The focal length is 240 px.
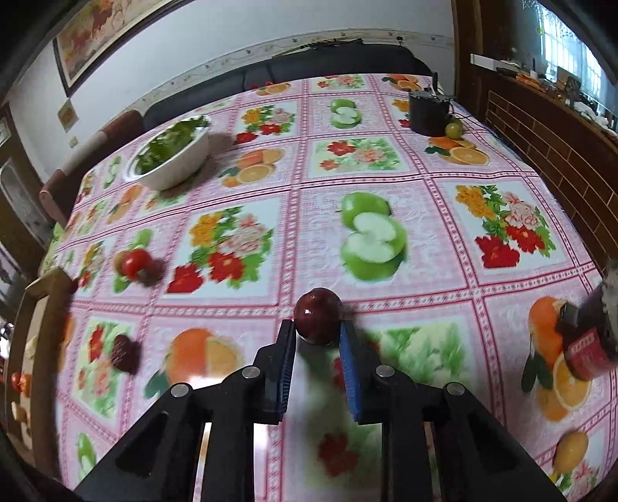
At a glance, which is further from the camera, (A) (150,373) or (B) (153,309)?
(B) (153,309)

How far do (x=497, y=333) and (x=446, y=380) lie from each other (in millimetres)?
45

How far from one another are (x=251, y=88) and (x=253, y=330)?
4.406 ft

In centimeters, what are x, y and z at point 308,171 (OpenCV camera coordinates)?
(-0.7, -9.6, 22.9)

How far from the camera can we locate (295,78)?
0.962m

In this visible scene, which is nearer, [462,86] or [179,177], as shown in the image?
[179,177]

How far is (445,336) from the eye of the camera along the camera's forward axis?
11.6cm

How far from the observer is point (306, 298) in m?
0.119

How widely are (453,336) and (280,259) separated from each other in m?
0.125

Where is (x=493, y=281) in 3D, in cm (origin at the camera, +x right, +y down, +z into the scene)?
(11.9, 1.0, 12.6)

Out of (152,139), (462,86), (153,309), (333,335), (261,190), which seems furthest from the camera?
(462,86)

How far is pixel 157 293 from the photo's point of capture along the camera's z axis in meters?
0.171

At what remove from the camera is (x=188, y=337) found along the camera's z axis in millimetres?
143

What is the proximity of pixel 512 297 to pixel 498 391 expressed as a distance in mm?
63

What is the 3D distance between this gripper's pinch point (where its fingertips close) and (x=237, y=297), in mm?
63

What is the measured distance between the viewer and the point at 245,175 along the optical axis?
0.808ft

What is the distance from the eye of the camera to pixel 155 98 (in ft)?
3.673

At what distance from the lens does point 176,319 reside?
0.153 metres

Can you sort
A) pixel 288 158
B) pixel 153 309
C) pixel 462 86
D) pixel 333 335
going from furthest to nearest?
pixel 462 86 → pixel 288 158 → pixel 153 309 → pixel 333 335

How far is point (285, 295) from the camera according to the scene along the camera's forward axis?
15.2 cm

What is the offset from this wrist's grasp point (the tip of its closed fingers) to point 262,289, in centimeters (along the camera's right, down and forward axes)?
(-3.7, -2.0, 2.8)

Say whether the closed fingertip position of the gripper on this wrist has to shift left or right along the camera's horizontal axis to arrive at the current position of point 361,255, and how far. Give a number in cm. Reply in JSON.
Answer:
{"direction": "right", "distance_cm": 3.0}

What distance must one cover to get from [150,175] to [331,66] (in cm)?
121.7

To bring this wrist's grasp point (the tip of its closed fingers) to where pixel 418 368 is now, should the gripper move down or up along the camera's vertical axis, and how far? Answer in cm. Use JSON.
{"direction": "down", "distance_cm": 1.8}

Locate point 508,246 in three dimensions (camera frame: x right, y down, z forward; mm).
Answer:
(147, -15, 137)

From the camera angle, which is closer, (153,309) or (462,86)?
(153,309)

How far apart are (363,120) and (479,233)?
24.1 centimetres
